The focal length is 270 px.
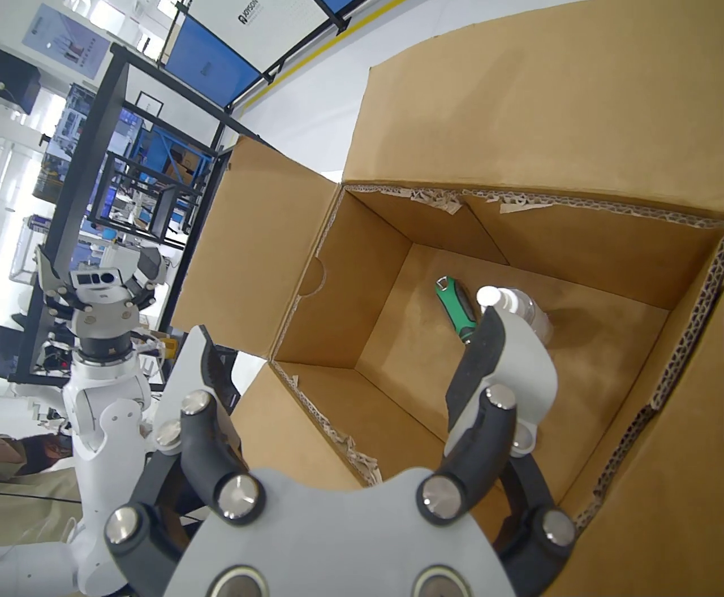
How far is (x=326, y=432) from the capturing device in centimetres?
25.0

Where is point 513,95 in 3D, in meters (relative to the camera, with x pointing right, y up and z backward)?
(0.109, 0.141, -0.174)

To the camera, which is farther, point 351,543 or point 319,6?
point 319,6

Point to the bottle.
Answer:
[521, 308]

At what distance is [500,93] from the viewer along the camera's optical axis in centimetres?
18.1

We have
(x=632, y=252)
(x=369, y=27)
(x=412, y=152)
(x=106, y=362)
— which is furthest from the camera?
(x=369, y=27)

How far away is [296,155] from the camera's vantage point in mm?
2247

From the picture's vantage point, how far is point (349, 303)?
0.38 metres

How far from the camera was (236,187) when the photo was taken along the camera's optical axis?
0.29 m

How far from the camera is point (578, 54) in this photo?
14.6 cm

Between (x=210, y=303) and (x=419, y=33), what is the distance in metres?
2.17

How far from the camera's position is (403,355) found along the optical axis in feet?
1.26

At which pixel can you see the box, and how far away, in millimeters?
[509, 112], 177 millimeters

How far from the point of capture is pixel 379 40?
184.1 centimetres

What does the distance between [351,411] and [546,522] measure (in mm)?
254

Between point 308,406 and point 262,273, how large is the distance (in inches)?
6.09

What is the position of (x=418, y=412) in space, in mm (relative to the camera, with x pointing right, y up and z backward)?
(82, -146, -352)

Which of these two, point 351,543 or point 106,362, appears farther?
point 106,362

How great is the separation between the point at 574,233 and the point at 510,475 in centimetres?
17.9
